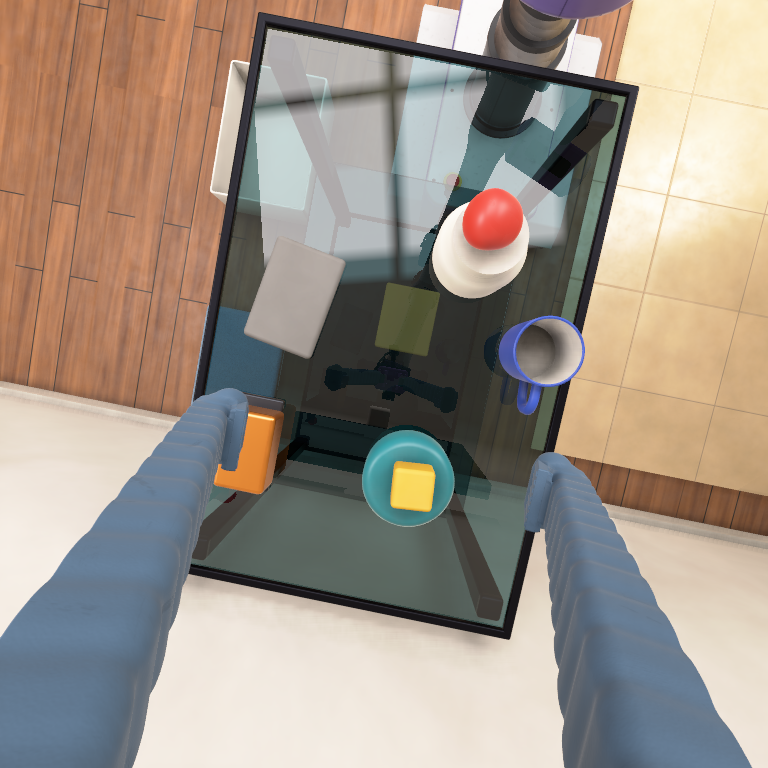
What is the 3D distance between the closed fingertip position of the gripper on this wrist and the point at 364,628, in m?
0.397

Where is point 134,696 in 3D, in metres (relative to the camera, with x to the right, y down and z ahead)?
(-0.038, 0.048, 0.067)

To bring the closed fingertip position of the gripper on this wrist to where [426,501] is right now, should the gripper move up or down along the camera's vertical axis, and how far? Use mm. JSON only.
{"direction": "down", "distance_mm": 79}

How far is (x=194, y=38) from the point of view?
134.6cm

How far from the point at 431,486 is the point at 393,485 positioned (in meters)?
0.041

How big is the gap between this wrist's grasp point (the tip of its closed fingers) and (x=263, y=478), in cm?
26.1

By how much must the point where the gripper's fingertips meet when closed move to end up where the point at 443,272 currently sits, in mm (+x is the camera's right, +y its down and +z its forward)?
(65, -173, 191)

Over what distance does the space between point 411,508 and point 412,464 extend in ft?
0.161

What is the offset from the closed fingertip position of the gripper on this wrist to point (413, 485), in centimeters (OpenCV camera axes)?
(3.0, 6.1, 17.1)

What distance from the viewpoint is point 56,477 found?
850 mm

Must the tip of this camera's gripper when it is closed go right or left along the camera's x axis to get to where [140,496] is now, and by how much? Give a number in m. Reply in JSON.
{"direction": "left", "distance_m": 0.071}

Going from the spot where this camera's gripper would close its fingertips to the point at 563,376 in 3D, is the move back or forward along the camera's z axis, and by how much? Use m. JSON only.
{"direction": "forward", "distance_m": 0.184}

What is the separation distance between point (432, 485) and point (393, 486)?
42mm

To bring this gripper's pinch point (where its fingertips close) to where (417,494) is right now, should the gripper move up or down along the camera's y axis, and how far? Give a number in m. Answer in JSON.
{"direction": "down", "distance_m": 0.071}

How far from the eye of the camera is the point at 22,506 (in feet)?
2.355

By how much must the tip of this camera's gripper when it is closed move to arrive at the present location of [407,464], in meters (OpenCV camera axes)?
(0.024, 0.043, 0.193)

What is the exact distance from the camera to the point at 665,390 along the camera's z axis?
138.5 centimetres

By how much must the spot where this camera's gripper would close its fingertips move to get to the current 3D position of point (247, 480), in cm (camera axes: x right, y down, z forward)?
(-16.0, 6.4, 20.8)

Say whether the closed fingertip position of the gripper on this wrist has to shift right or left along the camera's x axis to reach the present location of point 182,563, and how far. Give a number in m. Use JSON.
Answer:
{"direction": "left", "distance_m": 0.054}

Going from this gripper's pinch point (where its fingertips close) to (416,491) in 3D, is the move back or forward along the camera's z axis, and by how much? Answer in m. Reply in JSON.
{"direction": "forward", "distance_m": 0.172}
